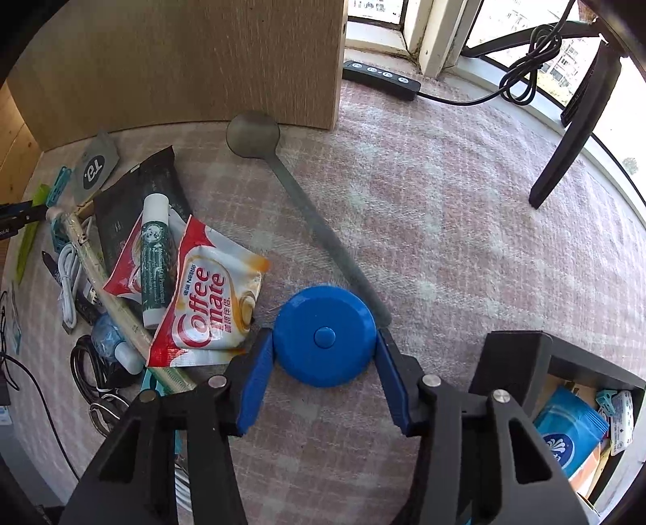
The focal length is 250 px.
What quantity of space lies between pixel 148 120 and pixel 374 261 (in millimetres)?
223

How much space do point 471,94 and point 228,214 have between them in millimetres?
238

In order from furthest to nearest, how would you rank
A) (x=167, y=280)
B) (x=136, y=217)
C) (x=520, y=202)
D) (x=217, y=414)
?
1. (x=520, y=202)
2. (x=136, y=217)
3. (x=167, y=280)
4. (x=217, y=414)

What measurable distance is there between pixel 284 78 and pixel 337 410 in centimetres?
18.7

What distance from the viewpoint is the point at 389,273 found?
127 mm

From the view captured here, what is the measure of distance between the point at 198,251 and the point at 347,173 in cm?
9.4

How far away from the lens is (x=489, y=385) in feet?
0.315

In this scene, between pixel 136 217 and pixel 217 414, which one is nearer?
pixel 217 414

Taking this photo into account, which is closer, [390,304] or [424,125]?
[390,304]

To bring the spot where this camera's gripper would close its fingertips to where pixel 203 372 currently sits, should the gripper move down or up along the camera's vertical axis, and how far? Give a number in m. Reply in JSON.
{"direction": "down", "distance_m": 0.020}

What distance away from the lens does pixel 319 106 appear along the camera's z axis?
130 mm

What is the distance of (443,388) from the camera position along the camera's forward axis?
70mm

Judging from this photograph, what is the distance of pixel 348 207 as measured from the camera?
13.5cm

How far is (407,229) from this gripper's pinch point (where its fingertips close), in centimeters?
7.4

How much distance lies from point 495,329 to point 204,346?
0.511 ft

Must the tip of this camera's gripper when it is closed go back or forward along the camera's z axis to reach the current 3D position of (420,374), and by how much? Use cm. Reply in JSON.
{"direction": "back", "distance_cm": 4.7}

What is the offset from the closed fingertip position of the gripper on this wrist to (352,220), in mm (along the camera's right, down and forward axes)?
(15, -63, 4)

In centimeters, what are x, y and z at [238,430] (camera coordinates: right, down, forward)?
(-2.6, 5.0, 6.1)

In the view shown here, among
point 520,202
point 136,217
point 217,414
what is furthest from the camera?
point 520,202

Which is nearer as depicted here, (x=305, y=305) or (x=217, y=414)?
(x=217, y=414)

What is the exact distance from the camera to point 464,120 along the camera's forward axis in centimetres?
15.2

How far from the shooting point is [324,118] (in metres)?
0.138

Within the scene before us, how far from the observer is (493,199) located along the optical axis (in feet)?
0.448

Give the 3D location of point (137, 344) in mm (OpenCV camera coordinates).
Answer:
(-95, 38, 96)

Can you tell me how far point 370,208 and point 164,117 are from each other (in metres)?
0.185

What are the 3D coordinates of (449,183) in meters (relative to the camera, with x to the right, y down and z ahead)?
(0.081, -0.055, 0.139)

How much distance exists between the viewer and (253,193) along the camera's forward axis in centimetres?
13.7
